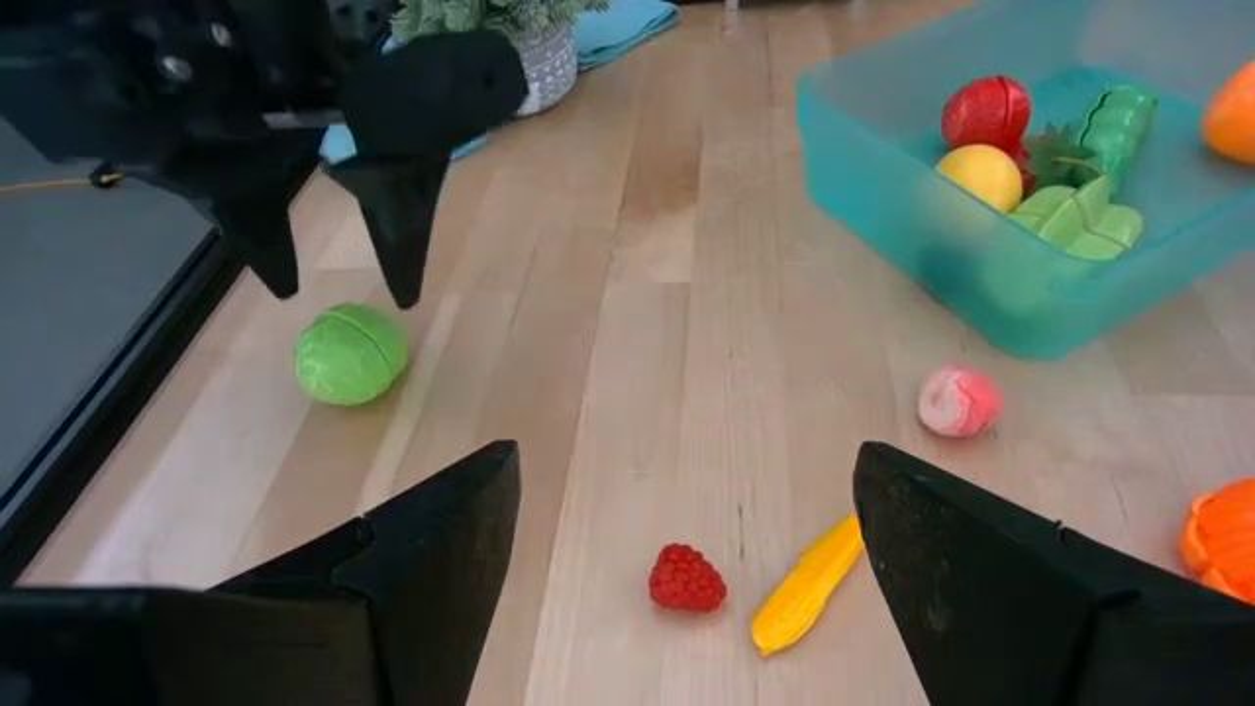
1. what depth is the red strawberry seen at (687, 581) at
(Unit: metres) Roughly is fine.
It's roughly 0.22 m from the lens.
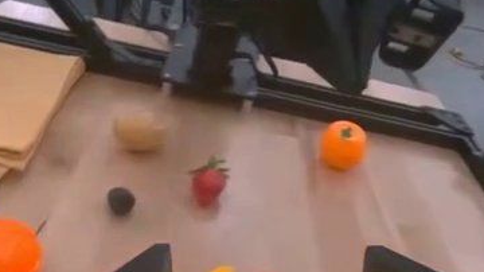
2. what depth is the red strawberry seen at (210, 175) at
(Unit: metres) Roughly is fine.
It's roughly 0.41 m from the lens.
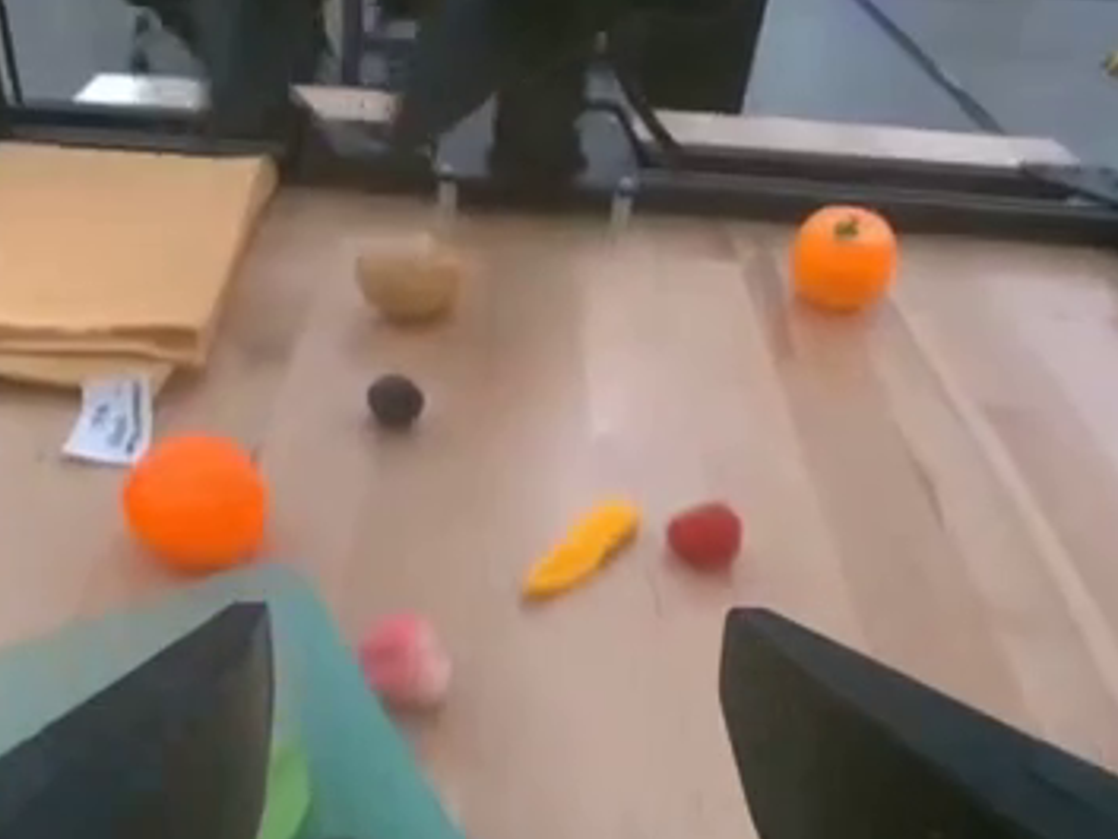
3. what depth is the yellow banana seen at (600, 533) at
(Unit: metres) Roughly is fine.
It's roughly 0.39 m from the lens.
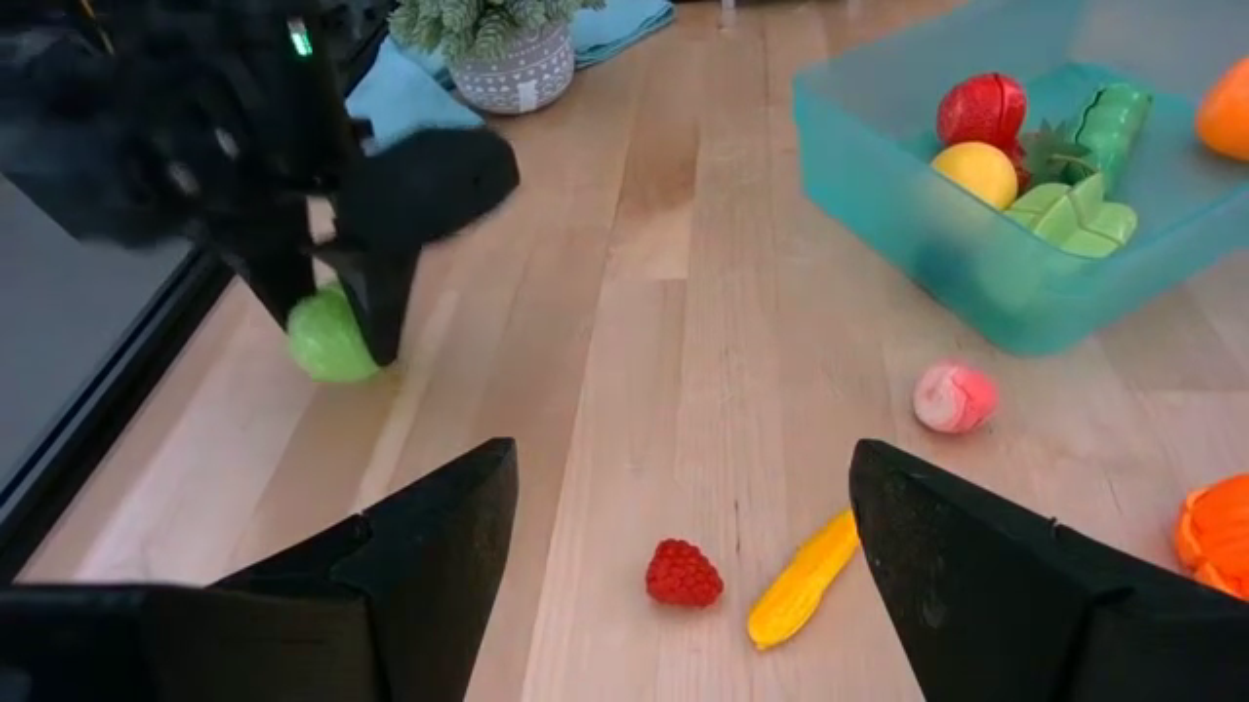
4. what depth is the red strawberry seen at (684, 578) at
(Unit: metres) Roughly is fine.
It's roughly 0.22 m from the lens.
